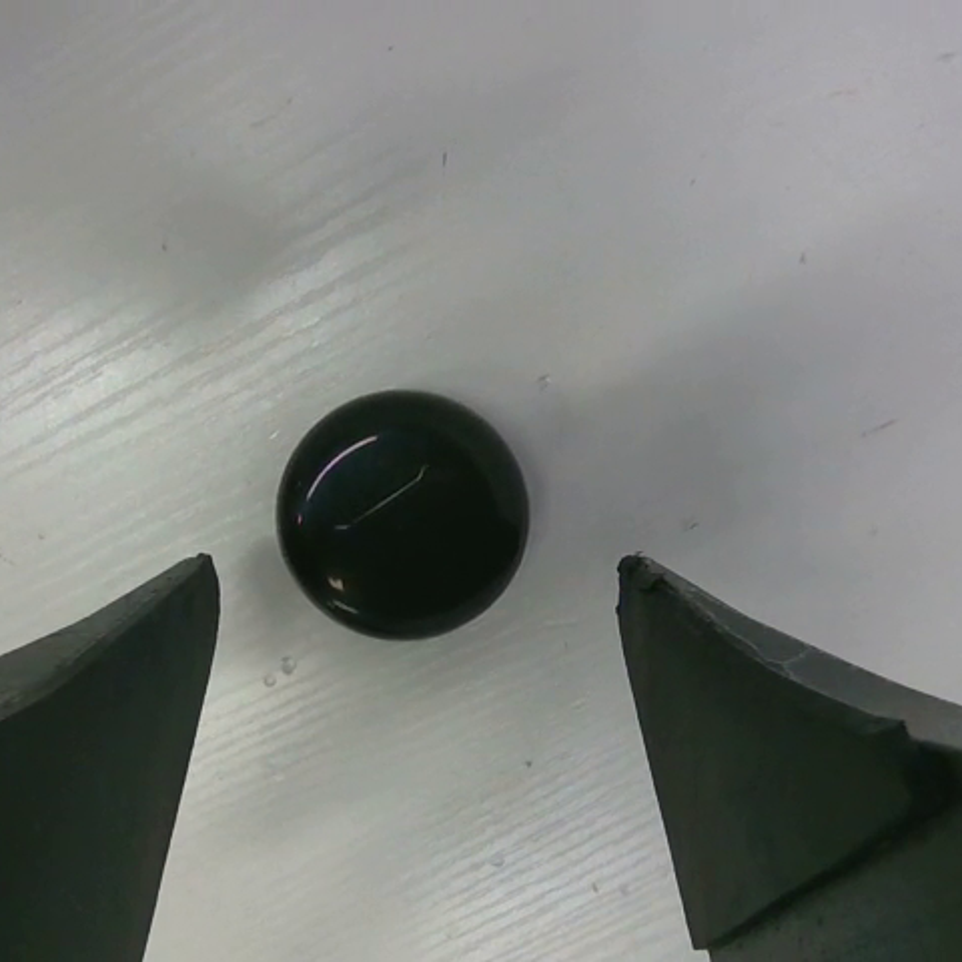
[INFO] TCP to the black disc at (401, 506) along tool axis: 0.9 centimeters
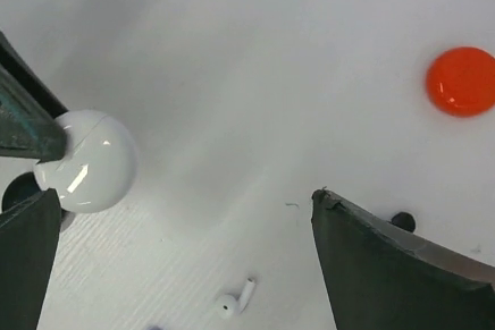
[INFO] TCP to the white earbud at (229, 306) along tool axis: 2.6 centimeters
